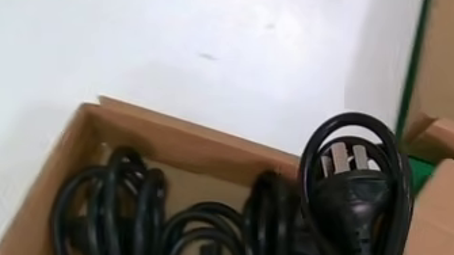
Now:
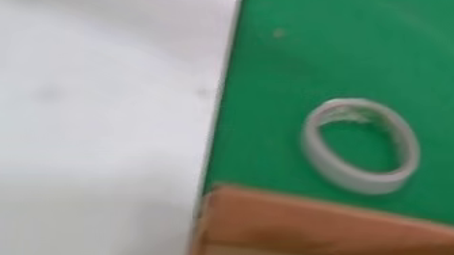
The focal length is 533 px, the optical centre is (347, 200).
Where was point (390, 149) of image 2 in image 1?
out of view
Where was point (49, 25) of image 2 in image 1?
out of view
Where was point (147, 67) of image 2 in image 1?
out of view
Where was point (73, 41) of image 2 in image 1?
out of view
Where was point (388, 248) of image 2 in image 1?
out of view
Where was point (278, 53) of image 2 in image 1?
out of view
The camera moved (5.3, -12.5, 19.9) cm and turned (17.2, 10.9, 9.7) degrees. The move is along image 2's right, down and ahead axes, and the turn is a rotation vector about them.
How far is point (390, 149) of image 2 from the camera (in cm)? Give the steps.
Match in image 1: out of view, so can't triangulate
Estimated depth ≈ 44.2 cm
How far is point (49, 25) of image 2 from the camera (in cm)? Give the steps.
Match in image 1: out of view, so can't triangulate
Estimated depth ≈ 39.1 cm
